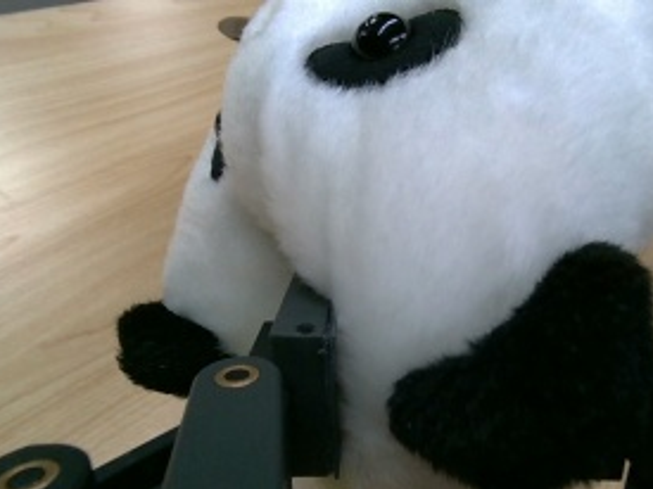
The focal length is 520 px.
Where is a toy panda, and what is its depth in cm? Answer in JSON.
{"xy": [461, 148], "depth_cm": 8.5}
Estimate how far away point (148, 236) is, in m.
0.245
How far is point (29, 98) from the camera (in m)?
0.290
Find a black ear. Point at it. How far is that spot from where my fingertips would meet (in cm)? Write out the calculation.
Where the fingertips would meet: pixel (428, 294), depth ~ 11.2 cm
Black ear: pixel (169, 347), depth ~ 11.0 cm
Ahead = object depth - fingertip depth = 11.0 - 11.2 = -0.2 cm
Right of the fingertips ~ -5.5 cm
Down from the fingertips ~ 1.1 cm
Straight-line distance = sqrt(ahead**2 + right**2 + down**2) = sqrt((-0.2)**2 + (-5.5)**2 + 1.1**2) = 5.6 cm
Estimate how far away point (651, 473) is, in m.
0.073
